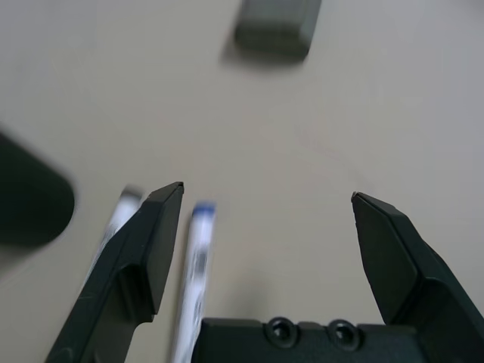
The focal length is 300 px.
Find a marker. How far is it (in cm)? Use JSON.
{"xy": [192, 302], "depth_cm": 19.2}
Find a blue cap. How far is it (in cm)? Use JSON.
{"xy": [202, 207], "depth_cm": 21.4}
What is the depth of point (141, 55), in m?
0.267
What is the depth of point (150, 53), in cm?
26.8
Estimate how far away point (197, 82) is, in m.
0.252
